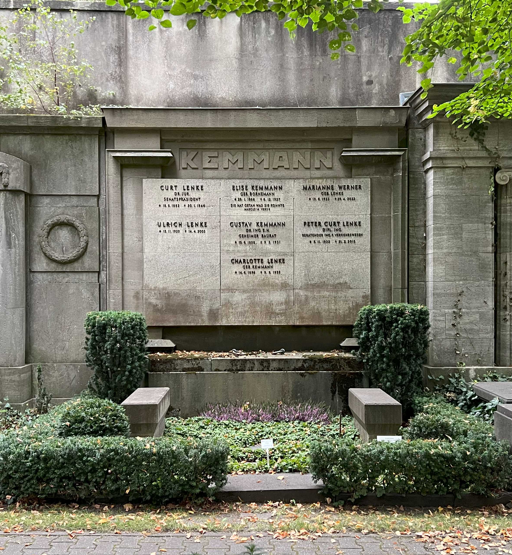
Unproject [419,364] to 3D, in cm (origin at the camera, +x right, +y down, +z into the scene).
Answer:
(287, 152, 818)

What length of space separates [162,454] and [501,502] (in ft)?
13.0

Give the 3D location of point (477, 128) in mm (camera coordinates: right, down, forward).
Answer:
(4239, -2856, 8964)

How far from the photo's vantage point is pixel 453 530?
4.77 meters

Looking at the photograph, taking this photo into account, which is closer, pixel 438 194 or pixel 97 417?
pixel 97 417

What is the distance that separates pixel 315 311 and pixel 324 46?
5.65 meters

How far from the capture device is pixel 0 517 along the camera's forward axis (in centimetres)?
502

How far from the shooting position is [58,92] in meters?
9.89

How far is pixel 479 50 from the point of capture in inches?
257

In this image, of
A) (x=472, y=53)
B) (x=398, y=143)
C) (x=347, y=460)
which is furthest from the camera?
(x=398, y=143)

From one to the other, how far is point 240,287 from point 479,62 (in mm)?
6116

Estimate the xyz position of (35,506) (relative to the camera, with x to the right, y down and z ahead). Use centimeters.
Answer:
(-249, 259, 531)

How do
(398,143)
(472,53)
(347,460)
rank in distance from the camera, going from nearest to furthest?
(347,460)
(472,53)
(398,143)

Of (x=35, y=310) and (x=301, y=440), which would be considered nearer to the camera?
(x=301, y=440)

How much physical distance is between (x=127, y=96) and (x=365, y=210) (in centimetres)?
561

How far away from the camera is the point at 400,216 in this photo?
9648mm

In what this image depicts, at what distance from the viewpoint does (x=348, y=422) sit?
7971 mm

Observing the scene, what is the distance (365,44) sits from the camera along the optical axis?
9.94 meters

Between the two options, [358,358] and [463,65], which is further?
[358,358]

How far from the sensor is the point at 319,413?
27.6 feet

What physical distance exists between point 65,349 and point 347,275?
234 inches

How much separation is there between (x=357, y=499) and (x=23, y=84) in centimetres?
994

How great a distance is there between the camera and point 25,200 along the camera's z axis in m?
9.29
